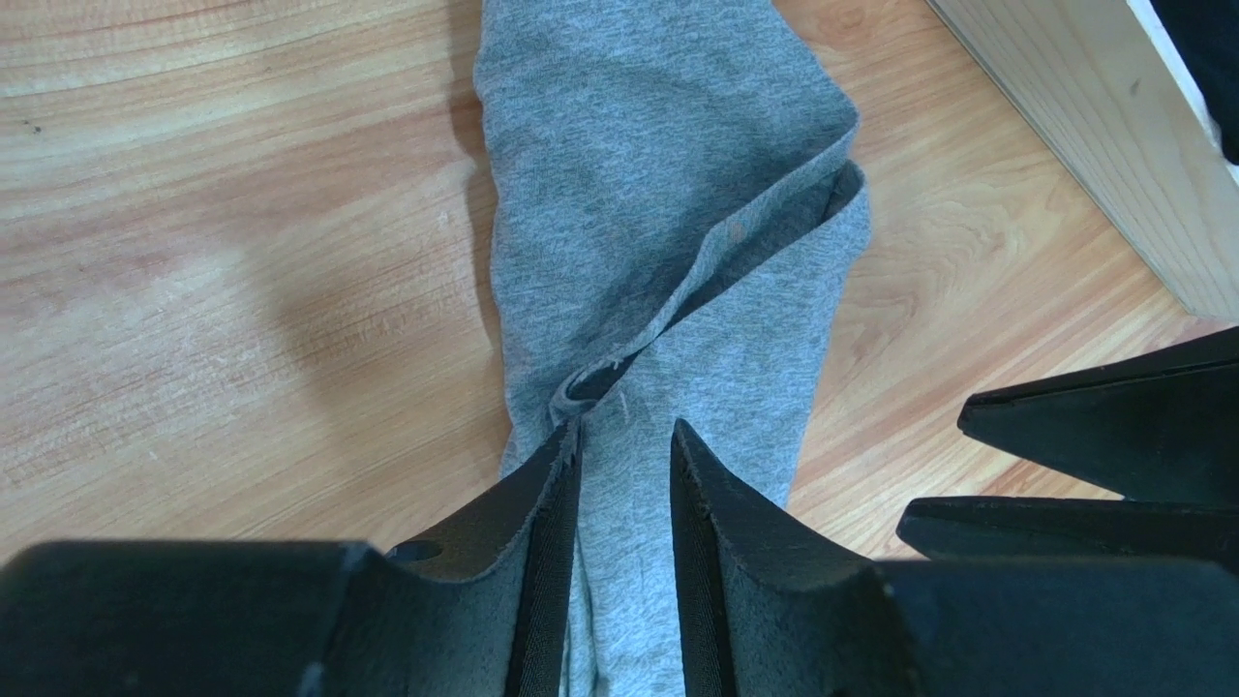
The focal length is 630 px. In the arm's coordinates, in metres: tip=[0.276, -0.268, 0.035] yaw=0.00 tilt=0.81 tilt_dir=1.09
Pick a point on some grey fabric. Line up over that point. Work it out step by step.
Grey fabric: pixel (681, 216)
Where the gripper would land: (616, 429)
Error right in the image: about 0.020 m
Error up in the image: about 0.052 m
Image right, in the arm's axes = (cos(yaw), sin(yaw)) = (cos(0.00), sin(0.00)) = (1.000, 0.000)
Image up, in the arm's axes = (-sin(yaw), cos(yaw)) = (0.000, 1.000)
Move = error right * image right + error up * image up = 0.020 * (1.000, 0.000) + 0.052 * (0.000, 1.000) = (0.020, 0.052) m
Target = tip + move = (0.276, -0.268) + (0.020, 0.052) = (0.296, -0.216) m
Length of the move = sqrt(0.020^2 + 0.052^2) = 0.056 m
Lined up before the move (within 0.02 m)? 0.056 >= 0.02, so no
